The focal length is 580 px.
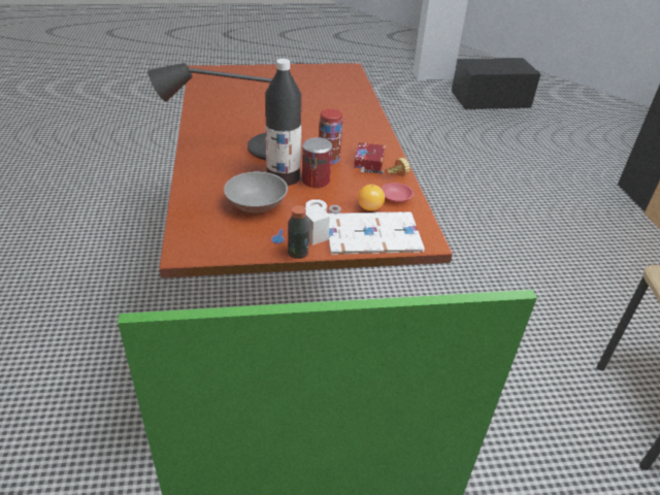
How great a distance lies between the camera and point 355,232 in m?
1.321

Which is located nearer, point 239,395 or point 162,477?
point 239,395

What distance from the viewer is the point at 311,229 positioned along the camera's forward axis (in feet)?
4.170

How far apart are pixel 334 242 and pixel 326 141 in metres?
0.301

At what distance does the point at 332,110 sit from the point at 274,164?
22.3cm

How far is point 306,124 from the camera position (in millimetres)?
1759

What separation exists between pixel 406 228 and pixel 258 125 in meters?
0.648

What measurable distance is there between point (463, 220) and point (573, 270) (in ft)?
1.751

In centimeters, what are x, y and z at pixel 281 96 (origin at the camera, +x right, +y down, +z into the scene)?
(-11.4, -35.1, 133.1)

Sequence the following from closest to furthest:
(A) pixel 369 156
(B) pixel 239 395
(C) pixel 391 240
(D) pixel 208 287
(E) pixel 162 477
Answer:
1. (B) pixel 239 395
2. (E) pixel 162 477
3. (C) pixel 391 240
4. (A) pixel 369 156
5. (D) pixel 208 287

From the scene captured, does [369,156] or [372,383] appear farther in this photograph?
[369,156]

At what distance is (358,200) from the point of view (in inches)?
55.24

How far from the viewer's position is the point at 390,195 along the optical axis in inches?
57.48

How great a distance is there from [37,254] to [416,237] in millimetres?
1804

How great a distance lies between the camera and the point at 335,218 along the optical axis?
4.469 ft

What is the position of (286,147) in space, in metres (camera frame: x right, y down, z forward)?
(-0.108, -0.245, 1.409)

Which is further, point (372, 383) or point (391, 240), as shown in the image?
point (391, 240)

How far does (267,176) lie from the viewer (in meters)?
1.437

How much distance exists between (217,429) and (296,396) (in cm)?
16.6

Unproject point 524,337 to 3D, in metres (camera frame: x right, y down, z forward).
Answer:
(0.724, 0.336, 2.171)

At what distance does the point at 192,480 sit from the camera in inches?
45.05

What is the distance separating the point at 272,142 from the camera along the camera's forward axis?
1.407 m

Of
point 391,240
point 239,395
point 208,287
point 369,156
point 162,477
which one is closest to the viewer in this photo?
point 239,395
